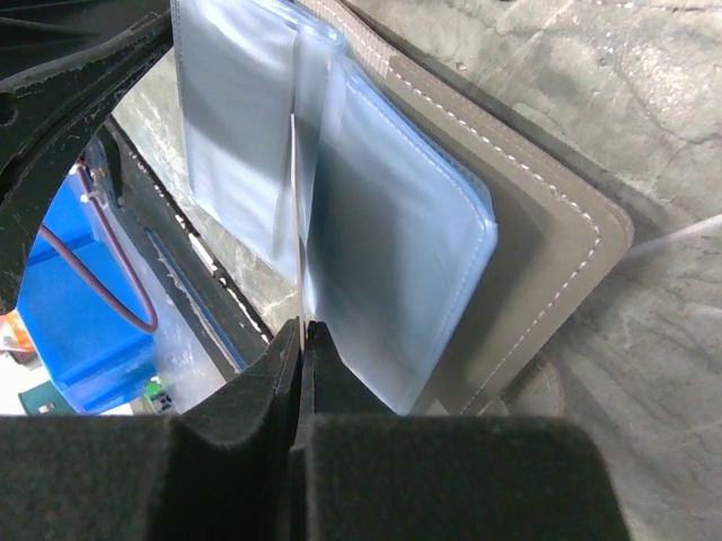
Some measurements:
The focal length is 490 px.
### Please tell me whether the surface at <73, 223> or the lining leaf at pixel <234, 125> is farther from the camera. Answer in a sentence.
The farther one is the surface at <73, 223>.

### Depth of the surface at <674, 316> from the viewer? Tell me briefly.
9.0 centimeters or so.

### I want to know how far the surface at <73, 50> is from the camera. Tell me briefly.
Roughly 14.7 centimeters.

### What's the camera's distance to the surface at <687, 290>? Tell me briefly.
About 8.6 centimeters from the camera.

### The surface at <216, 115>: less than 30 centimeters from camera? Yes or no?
yes

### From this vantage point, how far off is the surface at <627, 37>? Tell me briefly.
Estimated at 7.6 centimeters.

